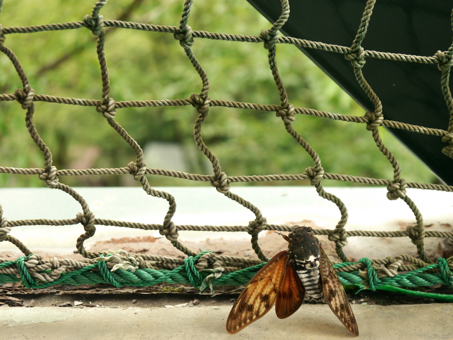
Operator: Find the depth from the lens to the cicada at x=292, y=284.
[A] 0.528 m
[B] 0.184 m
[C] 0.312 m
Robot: [C] 0.312 m
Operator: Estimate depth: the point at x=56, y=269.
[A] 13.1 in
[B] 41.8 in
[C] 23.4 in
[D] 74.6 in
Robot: [A] 13.1 in
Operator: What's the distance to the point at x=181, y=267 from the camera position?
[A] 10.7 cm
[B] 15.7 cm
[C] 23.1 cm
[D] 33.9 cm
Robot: [D] 33.9 cm
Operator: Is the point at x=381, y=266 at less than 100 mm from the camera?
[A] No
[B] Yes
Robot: [A] No
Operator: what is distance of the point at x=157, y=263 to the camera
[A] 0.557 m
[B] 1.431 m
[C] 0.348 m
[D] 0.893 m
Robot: [C] 0.348 m
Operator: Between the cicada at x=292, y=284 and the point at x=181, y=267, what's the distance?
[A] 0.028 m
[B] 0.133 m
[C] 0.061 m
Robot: [C] 0.061 m
